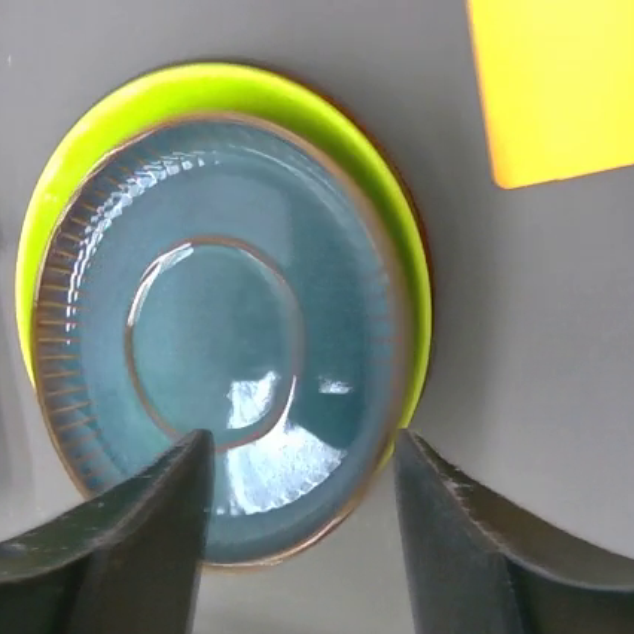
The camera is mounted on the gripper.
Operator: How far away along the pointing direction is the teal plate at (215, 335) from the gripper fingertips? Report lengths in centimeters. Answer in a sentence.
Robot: It's 5.7 cm.
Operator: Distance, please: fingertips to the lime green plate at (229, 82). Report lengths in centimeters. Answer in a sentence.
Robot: The fingertips are 11.0 cm from the lime green plate at (229, 82).
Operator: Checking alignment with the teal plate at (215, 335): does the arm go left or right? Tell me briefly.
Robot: Should be left.
